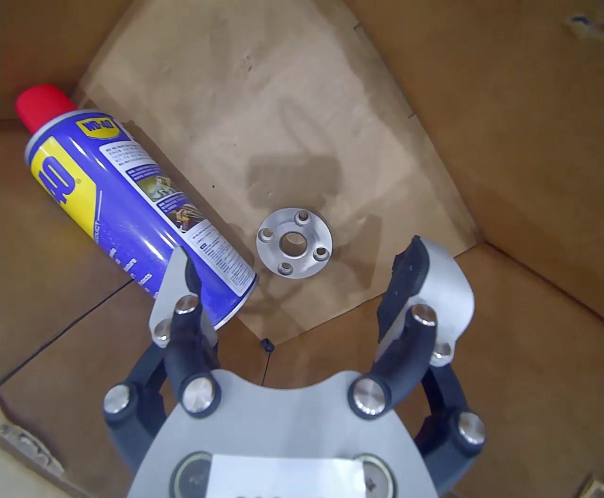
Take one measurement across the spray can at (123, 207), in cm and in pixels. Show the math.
Actual size ≈ 6.0 cm
Opposite edges: (92, 237), (163, 172)
Size in the image = √((163 - 92)² + (237 - 172)²) = 96 px
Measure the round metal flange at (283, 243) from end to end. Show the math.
Actual size ≈ 5.6 cm
Opposite edges: (256, 243), (332, 243)
Size in the image = 332 - 256 = 76 px
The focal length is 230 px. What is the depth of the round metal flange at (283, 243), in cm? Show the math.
Distance from the camera = focal length · actual size / size in the image = 230 · 5.6 / 76 = 16.9 cm
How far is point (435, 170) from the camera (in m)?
0.155
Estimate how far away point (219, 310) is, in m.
0.147
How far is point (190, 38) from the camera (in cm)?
14.1
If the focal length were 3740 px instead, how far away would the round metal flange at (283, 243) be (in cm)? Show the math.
Distance from the camera = focal length · actual size / size in the image = 3740 · 5.6 / 76 = 275.6 cm
